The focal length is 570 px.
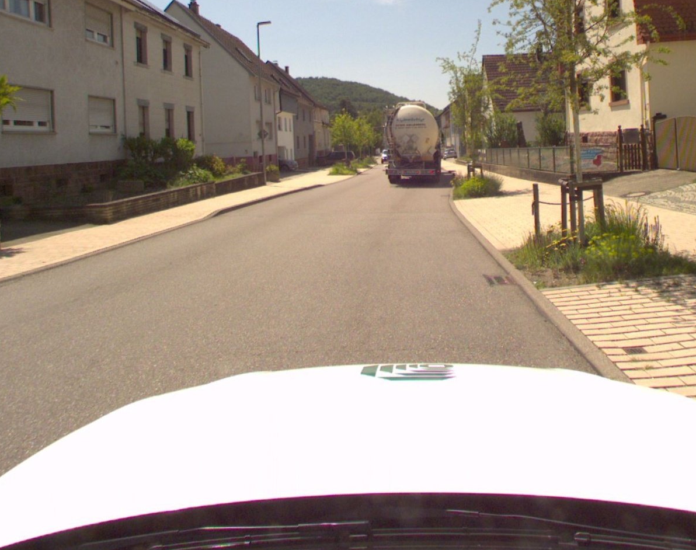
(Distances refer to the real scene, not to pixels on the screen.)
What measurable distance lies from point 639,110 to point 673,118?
2.30 metres

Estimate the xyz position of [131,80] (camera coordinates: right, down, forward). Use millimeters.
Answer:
(-8254, -7360, 21446)

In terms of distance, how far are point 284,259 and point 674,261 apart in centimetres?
526

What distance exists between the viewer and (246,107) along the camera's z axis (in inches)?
1496

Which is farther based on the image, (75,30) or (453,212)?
(75,30)

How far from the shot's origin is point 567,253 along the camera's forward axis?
22.4 ft

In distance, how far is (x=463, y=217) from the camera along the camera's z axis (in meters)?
13.4

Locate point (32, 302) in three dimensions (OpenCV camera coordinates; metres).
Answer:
(-3.46, 0.22, 6.85)

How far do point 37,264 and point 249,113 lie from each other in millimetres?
30855

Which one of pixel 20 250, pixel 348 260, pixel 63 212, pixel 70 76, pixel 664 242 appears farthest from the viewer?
pixel 70 76

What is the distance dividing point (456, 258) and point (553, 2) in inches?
148

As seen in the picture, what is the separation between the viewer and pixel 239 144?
38.7 meters

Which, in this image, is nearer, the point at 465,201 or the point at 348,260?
the point at 348,260

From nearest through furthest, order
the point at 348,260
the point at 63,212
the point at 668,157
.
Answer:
the point at 348,260
the point at 63,212
the point at 668,157

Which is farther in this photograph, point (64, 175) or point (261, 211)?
point (64, 175)

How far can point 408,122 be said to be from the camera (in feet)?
81.3

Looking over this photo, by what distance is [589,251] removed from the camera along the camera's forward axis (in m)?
6.61

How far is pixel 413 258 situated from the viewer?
8.40 m

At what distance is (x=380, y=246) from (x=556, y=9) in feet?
15.8

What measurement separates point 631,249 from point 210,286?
4.99 metres

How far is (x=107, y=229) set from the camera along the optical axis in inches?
518

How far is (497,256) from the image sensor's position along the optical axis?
8.17 metres

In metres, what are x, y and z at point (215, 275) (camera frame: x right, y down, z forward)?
(-1.70, -0.04, 7.79)
